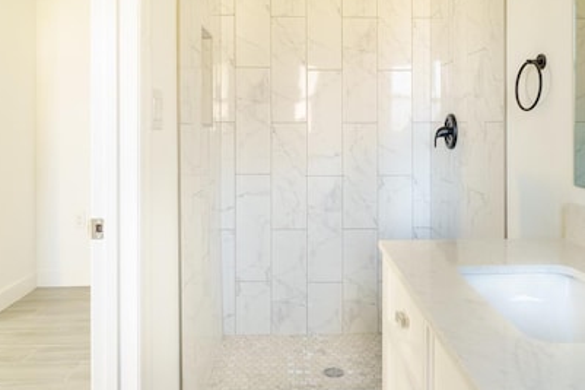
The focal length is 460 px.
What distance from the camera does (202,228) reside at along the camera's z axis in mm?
2326

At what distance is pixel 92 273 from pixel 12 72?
2.78 meters

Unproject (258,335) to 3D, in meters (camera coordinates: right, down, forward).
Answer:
(-0.20, 0.85, 2.95)

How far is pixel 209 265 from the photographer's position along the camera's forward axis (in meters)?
2.54

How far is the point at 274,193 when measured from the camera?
2.88m

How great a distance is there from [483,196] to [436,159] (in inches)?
27.3

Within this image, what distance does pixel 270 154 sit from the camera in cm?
284

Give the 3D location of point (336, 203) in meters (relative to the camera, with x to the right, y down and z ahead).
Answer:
(0.28, 0.05, 2.90)

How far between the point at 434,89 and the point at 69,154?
293 cm

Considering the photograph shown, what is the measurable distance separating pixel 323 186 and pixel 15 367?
6.53 ft

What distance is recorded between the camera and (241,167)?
9.36 feet

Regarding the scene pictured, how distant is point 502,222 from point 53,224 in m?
3.48

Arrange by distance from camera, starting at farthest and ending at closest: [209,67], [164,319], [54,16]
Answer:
[54,16] > [209,67] > [164,319]

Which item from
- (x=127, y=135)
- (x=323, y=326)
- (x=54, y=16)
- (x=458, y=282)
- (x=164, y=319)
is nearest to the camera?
(x=458, y=282)

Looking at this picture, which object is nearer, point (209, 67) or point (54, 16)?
point (209, 67)

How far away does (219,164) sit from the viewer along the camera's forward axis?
280 cm

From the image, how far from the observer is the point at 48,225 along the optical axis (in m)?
3.91

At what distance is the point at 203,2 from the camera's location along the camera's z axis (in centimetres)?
225

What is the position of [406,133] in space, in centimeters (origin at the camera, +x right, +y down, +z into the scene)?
(72, -39, 284)

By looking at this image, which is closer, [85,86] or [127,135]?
[127,135]

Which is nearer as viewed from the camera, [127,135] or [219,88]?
[127,135]

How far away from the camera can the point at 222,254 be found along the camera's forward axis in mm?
2897

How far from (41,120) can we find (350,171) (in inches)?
103
